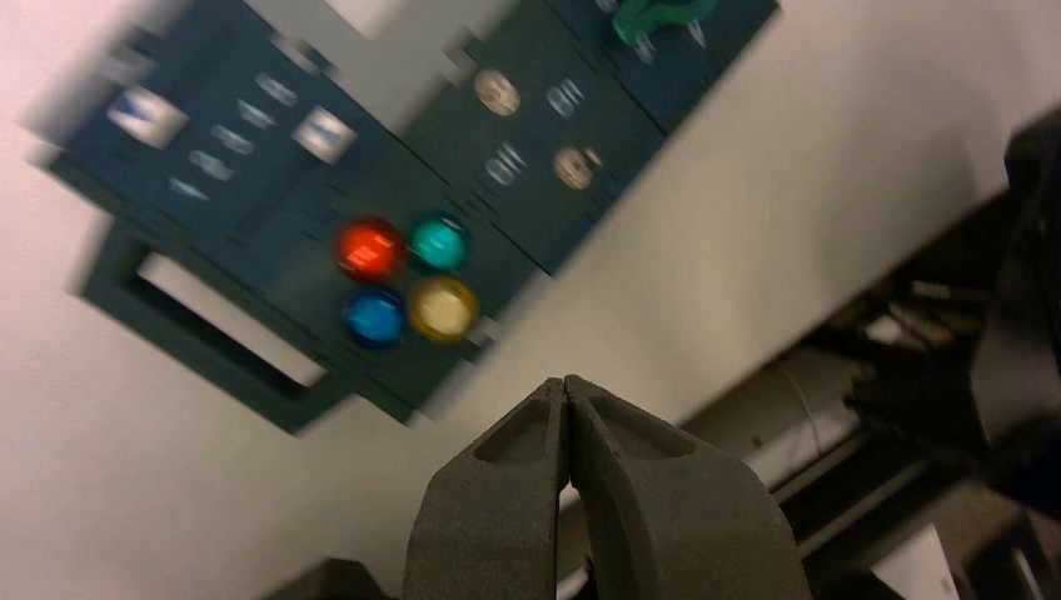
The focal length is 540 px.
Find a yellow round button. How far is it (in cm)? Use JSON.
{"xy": [443, 305], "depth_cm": 27.2}
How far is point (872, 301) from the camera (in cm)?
45.2
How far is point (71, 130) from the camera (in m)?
0.229
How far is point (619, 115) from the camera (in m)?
0.284
